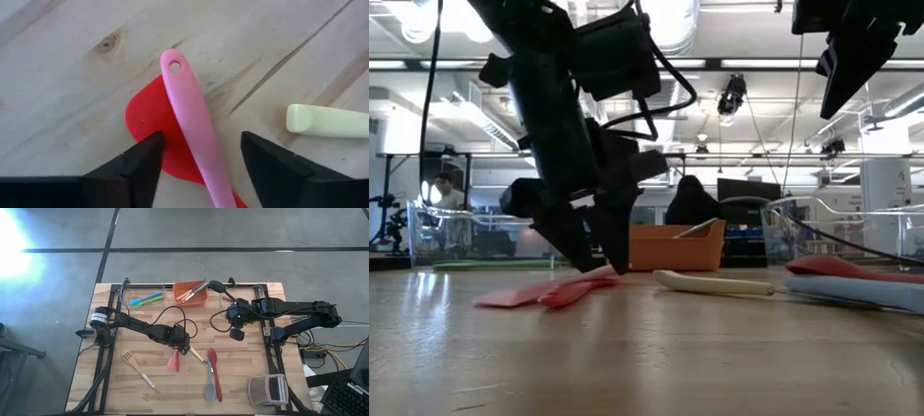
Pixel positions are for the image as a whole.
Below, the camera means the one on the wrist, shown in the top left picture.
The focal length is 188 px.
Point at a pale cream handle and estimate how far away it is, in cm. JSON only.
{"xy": [328, 120], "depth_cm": 11.3}
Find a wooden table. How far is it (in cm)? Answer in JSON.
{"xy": [68, 99], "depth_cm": 10.8}
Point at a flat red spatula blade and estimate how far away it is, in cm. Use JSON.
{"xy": [146, 130], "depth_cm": 10.1}
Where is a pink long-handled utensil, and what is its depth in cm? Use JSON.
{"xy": [190, 125], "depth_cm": 9.0}
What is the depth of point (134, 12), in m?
0.113
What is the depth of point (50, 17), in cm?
10.8
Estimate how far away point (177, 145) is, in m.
0.102
